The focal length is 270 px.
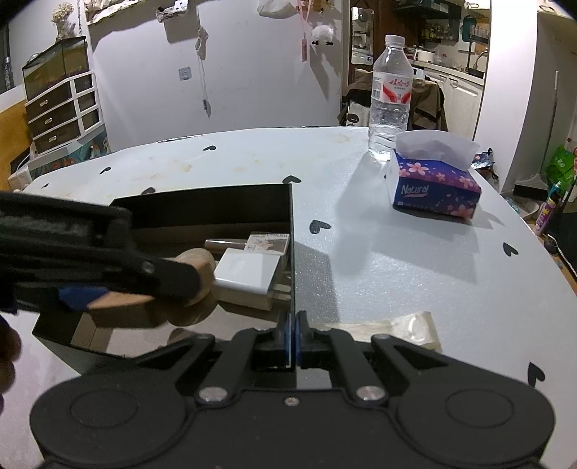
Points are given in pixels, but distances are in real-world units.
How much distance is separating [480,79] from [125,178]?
1994 millimetres

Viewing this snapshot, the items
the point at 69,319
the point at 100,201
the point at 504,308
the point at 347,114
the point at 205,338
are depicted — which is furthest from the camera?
the point at 347,114

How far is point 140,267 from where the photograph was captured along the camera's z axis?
9.4cm

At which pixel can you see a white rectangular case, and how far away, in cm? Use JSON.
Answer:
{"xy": [245, 278], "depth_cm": 21.0}

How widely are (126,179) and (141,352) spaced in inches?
14.87

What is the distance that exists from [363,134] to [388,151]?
0.13 m

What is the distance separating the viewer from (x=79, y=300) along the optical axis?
13.8cm

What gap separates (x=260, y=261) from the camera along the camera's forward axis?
0.22 m

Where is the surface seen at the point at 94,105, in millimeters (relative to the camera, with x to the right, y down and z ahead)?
(-921, -669, 846)

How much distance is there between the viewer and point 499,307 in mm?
207

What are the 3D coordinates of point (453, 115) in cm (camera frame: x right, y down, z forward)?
(121.4, -103.4, 160.0)

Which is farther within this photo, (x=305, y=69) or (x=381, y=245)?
(x=305, y=69)

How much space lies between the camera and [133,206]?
0.25 m

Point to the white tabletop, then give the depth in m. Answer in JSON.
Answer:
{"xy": [397, 274], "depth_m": 0.246}

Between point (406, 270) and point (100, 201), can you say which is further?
point (100, 201)

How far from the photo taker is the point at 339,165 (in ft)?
1.37

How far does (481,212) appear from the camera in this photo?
325 mm

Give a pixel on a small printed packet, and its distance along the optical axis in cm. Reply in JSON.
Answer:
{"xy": [269, 245], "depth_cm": 24.7}

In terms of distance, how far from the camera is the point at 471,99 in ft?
4.42

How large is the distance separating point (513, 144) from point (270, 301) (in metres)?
1.67

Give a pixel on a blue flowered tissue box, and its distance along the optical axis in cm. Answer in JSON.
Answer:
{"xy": [436, 191], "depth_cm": 29.2}

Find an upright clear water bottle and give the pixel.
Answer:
[391, 97]
